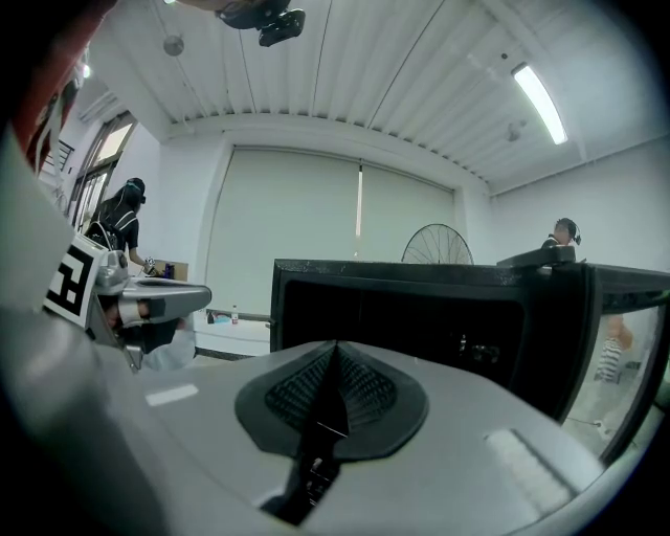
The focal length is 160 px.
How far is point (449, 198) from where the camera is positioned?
2.15m

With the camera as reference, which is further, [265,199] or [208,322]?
[265,199]

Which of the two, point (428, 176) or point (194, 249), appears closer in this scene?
point (194, 249)

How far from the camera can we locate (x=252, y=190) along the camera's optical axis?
1613mm

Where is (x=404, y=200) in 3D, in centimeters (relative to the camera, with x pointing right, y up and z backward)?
(93.3, 87.5, -197.6)

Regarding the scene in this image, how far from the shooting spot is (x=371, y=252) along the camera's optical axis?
1873 mm

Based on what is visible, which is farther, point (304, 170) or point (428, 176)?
point (428, 176)

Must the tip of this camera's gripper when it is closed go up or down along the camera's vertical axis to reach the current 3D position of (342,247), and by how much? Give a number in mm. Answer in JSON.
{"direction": "up", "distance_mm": 248}

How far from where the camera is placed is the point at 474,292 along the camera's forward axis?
12.7 centimetres

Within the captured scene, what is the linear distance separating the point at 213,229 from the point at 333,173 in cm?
158.3

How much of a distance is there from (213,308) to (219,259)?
0.56 metres

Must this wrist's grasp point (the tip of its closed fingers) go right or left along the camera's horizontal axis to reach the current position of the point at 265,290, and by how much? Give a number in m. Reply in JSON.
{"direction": "left", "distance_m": 0.767}

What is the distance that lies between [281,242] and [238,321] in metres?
0.99

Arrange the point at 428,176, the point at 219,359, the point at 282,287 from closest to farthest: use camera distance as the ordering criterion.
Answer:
the point at 282,287 < the point at 219,359 < the point at 428,176

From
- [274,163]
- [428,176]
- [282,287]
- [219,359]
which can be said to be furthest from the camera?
[428,176]

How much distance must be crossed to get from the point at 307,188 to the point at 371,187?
0.81 metres

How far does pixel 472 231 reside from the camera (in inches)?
77.60

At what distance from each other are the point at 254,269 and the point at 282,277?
1.57m

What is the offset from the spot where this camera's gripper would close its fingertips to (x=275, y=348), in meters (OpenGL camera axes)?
(-0.099, -0.094, -0.142)

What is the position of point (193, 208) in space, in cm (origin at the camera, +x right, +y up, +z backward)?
(-152.2, 59.1, -128.6)

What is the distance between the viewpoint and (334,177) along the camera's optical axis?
180.2cm

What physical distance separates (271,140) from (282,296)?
86.26 inches

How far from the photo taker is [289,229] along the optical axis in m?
1.69

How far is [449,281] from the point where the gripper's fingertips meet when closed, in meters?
0.13

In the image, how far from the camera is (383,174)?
1929 millimetres

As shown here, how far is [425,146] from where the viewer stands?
1711 mm

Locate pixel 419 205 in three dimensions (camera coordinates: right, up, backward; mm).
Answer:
(1179, 835, -2021)
